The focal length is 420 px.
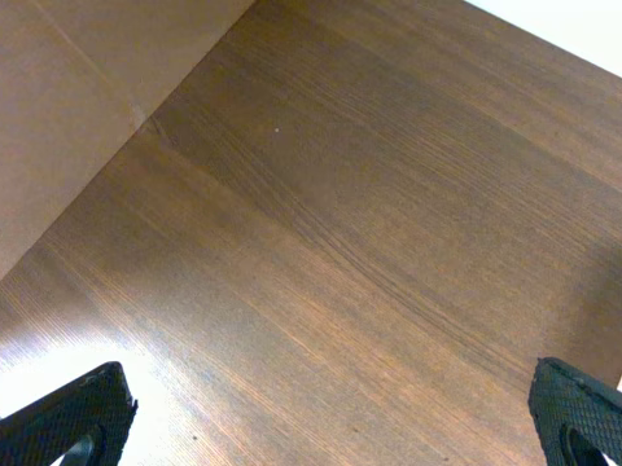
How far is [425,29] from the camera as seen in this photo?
0.59 meters

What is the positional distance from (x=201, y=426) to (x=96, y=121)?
0.40 metres

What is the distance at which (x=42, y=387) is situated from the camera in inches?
20.70

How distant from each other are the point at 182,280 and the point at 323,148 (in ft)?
0.82

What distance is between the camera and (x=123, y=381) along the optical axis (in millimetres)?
95

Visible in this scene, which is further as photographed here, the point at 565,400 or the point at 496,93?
the point at 496,93

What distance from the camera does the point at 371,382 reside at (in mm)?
470

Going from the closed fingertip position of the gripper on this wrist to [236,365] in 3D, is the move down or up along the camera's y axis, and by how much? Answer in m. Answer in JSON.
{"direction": "down", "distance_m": 0.121}

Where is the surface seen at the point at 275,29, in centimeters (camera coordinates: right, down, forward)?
(-5.3, -30.6, 63.2)

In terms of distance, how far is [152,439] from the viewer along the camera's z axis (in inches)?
19.24

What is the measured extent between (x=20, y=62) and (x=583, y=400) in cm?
53.6

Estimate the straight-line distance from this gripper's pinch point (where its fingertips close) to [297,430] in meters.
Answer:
0.42

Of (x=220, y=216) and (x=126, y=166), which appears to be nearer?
(x=220, y=216)

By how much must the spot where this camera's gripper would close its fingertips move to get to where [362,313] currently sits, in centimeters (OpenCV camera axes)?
(5.6, 6.1, 39.8)

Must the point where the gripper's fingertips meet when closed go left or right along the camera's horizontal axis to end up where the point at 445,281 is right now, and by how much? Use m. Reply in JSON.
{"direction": "right", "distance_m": 0.154}

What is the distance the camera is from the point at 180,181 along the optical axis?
0.58 metres

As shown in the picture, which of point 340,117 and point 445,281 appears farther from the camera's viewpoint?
point 340,117

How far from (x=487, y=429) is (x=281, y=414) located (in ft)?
0.74

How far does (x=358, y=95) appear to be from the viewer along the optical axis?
579 millimetres

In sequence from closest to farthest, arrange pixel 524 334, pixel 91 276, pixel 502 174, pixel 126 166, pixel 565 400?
pixel 565 400, pixel 524 334, pixel 502 174, pixel 91 276, pixel 126 166

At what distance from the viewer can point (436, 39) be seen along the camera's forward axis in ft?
1.93

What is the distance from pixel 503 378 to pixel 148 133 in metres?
0.56

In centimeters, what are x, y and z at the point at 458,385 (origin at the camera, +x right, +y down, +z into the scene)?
(16.3, 16.9, 45.5)

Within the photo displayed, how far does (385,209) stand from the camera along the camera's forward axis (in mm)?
526

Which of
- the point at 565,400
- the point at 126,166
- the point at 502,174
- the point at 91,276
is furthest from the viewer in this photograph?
the point at 126,166

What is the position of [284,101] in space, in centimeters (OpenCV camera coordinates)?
(-3.6, -18.4, 59.3)

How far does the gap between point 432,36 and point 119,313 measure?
1.849ft
